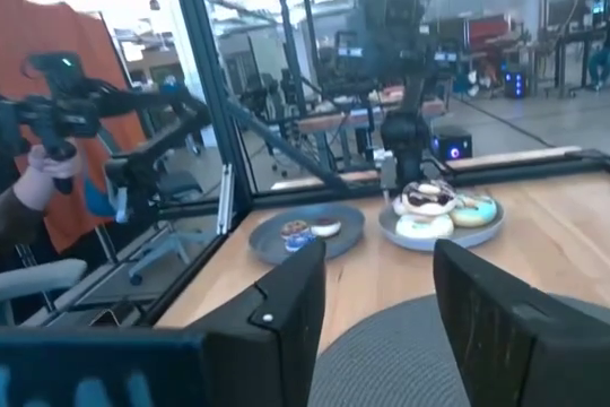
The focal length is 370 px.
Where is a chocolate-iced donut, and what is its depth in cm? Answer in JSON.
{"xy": [429, 196], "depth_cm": 54.1}
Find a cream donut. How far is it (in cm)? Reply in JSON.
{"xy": [414, 226], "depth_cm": 52.4}
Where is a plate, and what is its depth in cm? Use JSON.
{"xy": [266, 239], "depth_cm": 60.9}
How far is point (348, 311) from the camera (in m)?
0.415
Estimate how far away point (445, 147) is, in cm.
272.7
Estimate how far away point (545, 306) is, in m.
0.067
